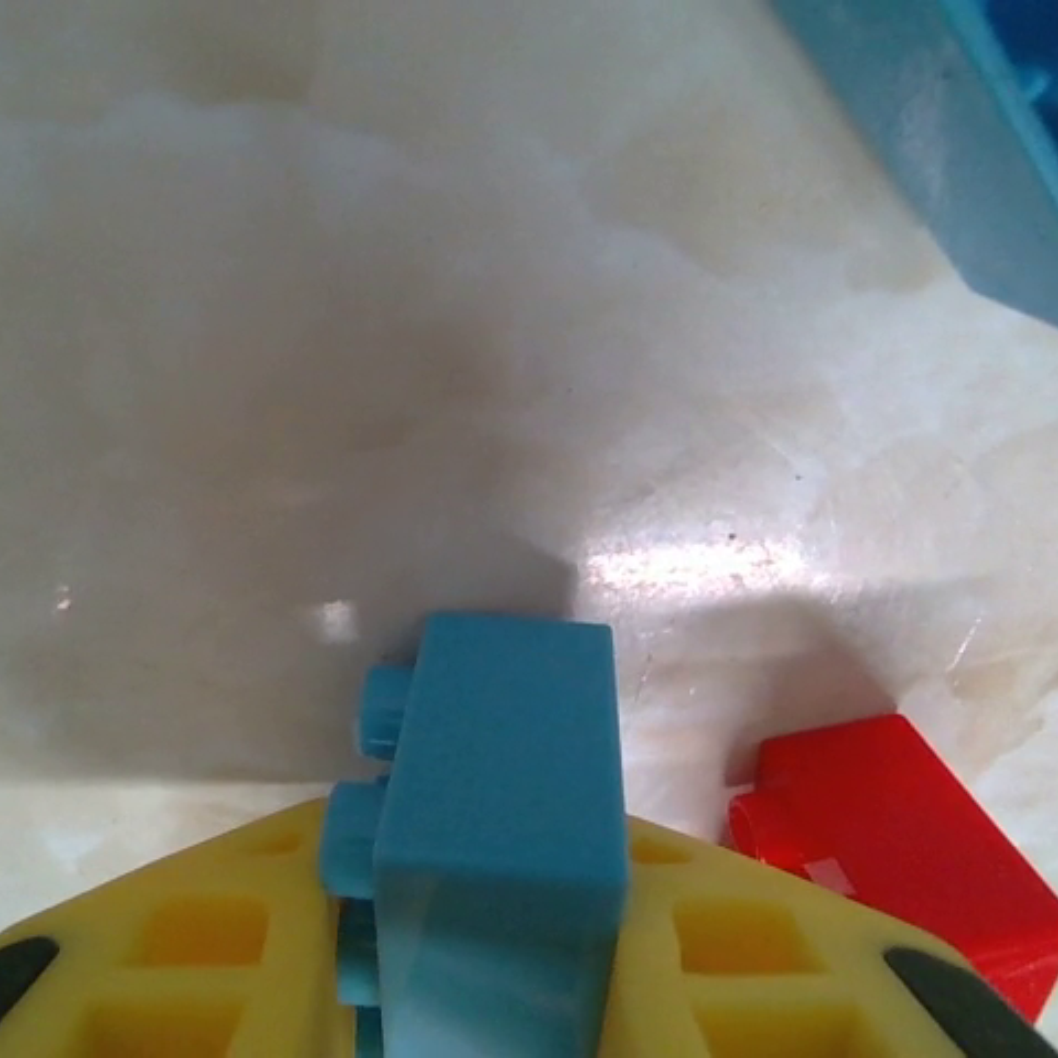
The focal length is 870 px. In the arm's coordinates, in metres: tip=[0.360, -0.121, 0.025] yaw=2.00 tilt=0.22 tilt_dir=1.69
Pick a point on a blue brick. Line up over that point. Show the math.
Blue brick: at (501, 761)
Spot straight below the gripper: (471, 852)
Offset right in the picture ≈ 0.001 m
Offset up in the picture ≈ 0.023 m
Picture right, in the arm's axes = (cos(yaw), sin(yaw)) = (cos(2.00), sin(2.00)) = (-0.416, 0.909)
Picture up, in the arm's axes = (-sin(yaw), cos(yaw)) = (-0.909, -0.416)
Move = offset right · picture right + offset up · picture up = 0.001 · (-0.416, 0.909) + 0.023 · (-0.909, -0.416) = (-0.021, -0.009) m
Goal = tip + move = (0.360, -0.121) + (-0.021, -0.009) = (0.339, -0.130) m
Length of the move = √((-0.021)² + (-0.009)²) = 0.023 m
Lined up already (within 0.02 m)? 0.023 ≥ 0.02, so no
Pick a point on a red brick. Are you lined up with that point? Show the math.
Red brick: at (898, 849)
Spot straight below the gripper: (471, 852)
Offset right in the picture ≈ 0.047 m
Offset up in the picture ≈ -0.002 m
Picture right, in the arm's axes = (cos(yaw), sin(yaw)) = (cos(2.00), sin(2.00)) = (-0.416, 0.909)
Picture up, in the arm's axes = (-sin(yaw), cos(yaw)) = (-0.909, -0.416)
Move = offset right · picture right + offset up · picture up = 0.047 · (-0.416, 0.909) + (-0.002) · (-0.909, -0.416) = (-0.018, 0.044) m
Goal = tip + move = (0.360, -0.121) + (-0.018, 0.044) = (0.342, -0.077) m
Length of the move = √((-0.018)² + 0.044²) = 0.048 m
Lined up (within 0.02 m)? 0.048 ≥ 0.02, so no
